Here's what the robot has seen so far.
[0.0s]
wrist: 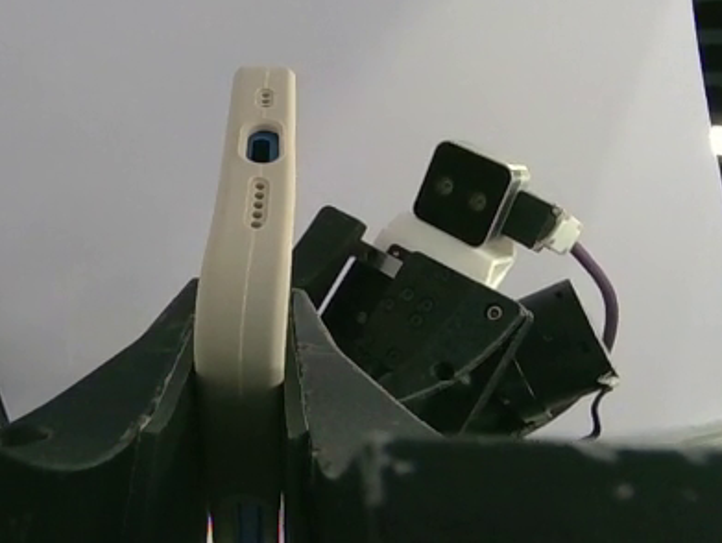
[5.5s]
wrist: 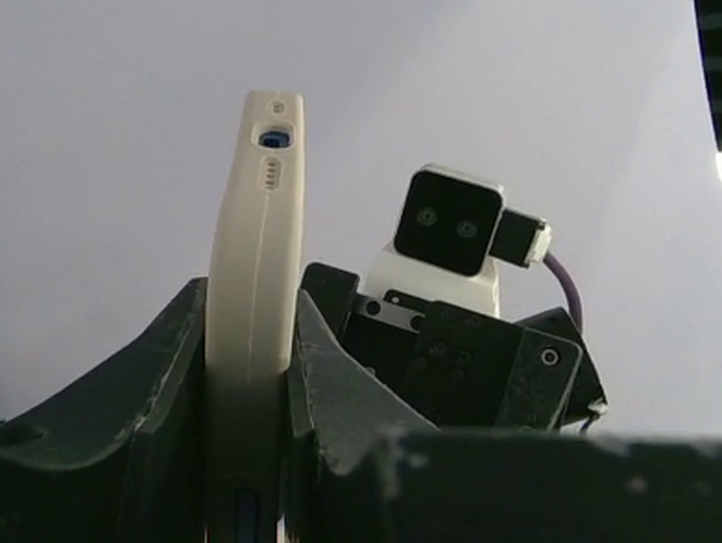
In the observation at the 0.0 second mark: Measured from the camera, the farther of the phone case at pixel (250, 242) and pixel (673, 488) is the phone case at pixel (250, 242).
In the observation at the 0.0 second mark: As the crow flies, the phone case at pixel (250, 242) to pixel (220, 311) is 11 millimeters.
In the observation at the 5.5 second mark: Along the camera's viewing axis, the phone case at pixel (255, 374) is 102 millimeters out.
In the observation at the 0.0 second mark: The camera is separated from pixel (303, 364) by 100 millimeters.
